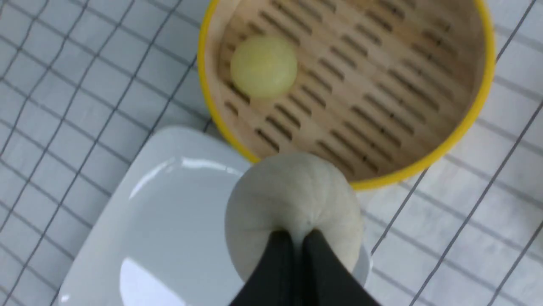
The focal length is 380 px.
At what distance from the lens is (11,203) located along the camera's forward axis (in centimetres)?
42.4

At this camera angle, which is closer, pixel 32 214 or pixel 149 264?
pixel 149 264

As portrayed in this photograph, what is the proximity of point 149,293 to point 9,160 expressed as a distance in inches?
8.70

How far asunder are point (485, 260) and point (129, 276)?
0.323 meters

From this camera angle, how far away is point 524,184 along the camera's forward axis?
1.003ft

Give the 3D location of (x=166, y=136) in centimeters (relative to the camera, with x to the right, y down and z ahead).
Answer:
(-10.8, -2.3, 36.7)

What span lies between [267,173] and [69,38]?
391 millimetres

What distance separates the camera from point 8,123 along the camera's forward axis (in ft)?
1.413

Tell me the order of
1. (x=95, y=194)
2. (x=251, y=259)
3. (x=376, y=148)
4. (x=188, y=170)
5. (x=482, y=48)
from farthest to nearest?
(x=95, y=194) → (x=188, y=170) → (x=376, y=148) → (x=482, y=48) → (x=251, y=259)

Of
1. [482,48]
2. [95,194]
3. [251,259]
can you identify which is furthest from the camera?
[95,194]

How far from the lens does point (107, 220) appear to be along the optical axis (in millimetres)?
381

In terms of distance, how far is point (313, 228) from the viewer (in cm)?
11.5

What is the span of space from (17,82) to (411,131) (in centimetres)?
42.1

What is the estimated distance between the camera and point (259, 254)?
11.8cm

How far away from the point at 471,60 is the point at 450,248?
0.488 feet

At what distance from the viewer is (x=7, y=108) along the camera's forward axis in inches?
17.02

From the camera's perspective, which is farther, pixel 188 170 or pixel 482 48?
pixel 188 170

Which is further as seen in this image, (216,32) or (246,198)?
(216,32)

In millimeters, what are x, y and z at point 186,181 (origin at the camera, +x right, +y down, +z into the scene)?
(-90, 21, 371)

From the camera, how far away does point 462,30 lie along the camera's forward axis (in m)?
0.291

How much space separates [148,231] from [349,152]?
0.211 m

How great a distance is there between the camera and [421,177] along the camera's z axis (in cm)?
32.4

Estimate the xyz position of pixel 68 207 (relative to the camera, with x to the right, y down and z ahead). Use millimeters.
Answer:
(-221, 49, 406)
